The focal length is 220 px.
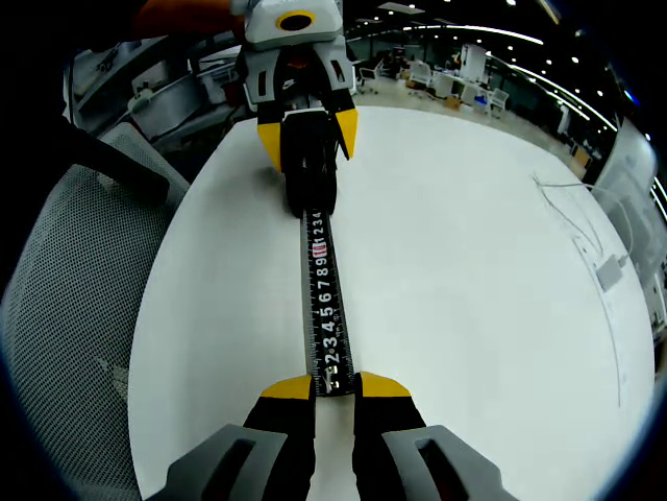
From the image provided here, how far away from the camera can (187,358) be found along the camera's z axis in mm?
123

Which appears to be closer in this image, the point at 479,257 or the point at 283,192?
the point at 479,257

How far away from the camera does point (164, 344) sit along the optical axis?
0.126 meters

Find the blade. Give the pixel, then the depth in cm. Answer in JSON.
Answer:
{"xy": [322, 312], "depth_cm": 13.6}

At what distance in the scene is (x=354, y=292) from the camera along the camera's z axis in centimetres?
15.0

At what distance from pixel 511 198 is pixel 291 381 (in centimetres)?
30.3

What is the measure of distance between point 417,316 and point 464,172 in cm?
20.8

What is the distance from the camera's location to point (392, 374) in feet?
0.392

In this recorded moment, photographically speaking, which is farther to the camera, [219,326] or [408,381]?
[219,326]

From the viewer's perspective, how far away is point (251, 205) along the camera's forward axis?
0.205 metres

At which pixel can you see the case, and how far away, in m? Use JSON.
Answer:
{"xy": [310, 172], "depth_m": 0.177}

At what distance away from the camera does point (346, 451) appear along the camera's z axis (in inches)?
3.67

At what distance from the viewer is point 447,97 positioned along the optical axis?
2647 millimetres

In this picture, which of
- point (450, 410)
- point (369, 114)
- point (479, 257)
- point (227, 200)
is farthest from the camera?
point (369, 114)

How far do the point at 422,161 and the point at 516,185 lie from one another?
15.3 centimetres

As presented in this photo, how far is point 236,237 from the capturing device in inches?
7.16

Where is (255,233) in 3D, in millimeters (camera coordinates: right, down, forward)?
(-70, -28, 183)

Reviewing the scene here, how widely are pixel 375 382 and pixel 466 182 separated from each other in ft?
0.801

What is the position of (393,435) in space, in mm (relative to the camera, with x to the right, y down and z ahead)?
(17, 50, 49)
